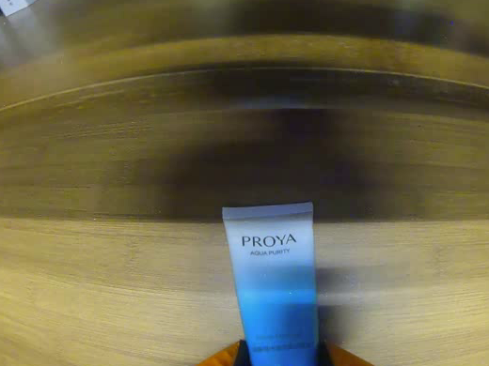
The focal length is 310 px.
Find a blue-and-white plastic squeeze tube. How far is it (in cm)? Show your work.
Pixel: (275, 300)
Edges: (241, 316), (317, 311)
Span in pixels = √((317 − 241)² + (316 − 311)²) = 76 px
True span ≈ 3.0 cm
Distance from the camera = focal length × true span ÷ span in pixels = 310 × 3.0 ÷ 76 = 12.2 cm
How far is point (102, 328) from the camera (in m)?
0.147
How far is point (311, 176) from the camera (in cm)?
17.5
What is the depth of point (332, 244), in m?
0.162
